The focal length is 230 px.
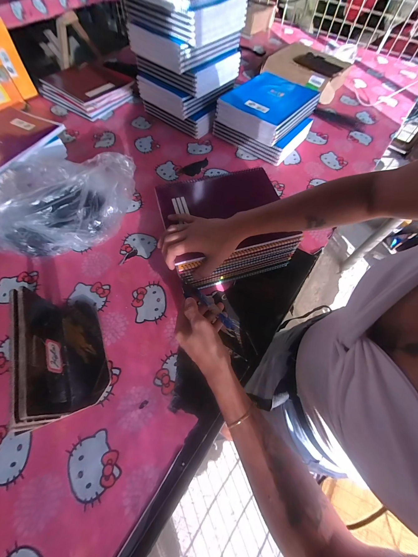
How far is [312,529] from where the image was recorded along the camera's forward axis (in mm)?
237

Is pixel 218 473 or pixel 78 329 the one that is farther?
pixel 218 473

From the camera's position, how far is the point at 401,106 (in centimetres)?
95.0

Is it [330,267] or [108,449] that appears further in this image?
[330,267]

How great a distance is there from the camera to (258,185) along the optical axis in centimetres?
50.9

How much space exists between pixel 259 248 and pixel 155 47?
665 millimetres

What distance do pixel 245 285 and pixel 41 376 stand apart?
1.324 feet

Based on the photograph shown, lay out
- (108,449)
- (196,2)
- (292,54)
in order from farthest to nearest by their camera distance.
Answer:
(292,54)
(196,2)
(108,449)

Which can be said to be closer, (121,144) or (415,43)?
(121,144)

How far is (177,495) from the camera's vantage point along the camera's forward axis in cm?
35.5

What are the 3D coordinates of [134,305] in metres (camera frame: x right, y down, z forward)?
(-0.160, 0.057, 0.488)

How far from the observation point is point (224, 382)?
0.994 ft

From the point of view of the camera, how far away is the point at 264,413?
17.32 inches

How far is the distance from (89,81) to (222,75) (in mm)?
504

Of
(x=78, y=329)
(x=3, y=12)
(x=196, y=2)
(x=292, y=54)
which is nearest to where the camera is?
(x=78, y=329)

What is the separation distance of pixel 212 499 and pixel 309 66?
1.89 meters

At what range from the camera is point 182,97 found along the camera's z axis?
0.68m

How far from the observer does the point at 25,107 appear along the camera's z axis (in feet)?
2.80

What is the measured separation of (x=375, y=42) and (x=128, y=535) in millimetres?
2330

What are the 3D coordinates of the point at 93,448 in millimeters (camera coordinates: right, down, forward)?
(-187, 277, 368)

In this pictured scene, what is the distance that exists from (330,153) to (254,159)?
267mm

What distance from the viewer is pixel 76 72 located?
33.35 inches

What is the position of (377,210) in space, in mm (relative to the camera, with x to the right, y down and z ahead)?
(251, -101, 338)
